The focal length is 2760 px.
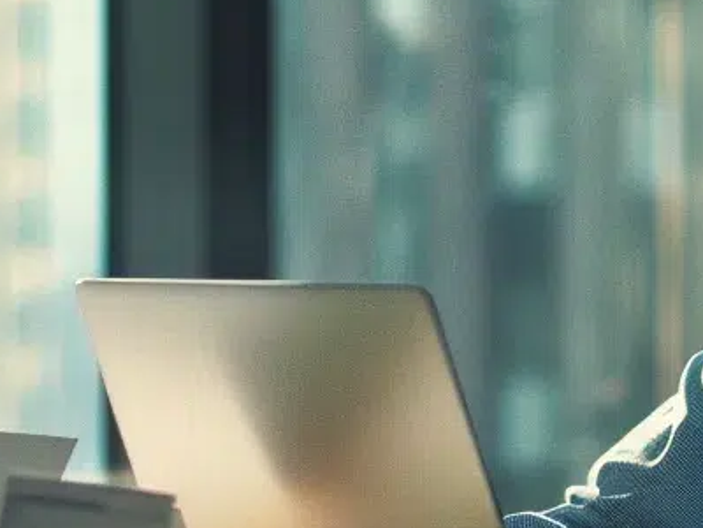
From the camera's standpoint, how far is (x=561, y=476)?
3.16 meters

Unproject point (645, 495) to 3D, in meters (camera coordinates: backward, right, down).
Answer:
(-2.03, 0.22, 0.17)

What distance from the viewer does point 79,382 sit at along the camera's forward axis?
3016 millimetres

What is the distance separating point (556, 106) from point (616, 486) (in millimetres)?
1129

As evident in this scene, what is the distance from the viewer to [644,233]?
3.16 m

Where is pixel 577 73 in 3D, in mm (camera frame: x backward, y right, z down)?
(-3124, 256, -216)

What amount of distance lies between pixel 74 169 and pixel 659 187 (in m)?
0.68

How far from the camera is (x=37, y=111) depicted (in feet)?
9.81

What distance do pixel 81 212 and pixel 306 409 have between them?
1.72m

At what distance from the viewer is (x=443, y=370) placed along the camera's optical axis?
1229 millimetres

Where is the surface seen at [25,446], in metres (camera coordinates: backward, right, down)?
(-1.76, -0.21, 0.12)

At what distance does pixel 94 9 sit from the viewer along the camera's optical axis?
301cm

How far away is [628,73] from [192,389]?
5.94ft

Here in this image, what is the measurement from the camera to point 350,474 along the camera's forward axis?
51.8 inches

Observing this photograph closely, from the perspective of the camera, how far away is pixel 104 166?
9.93 ft

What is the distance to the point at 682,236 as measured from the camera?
318 centimetres
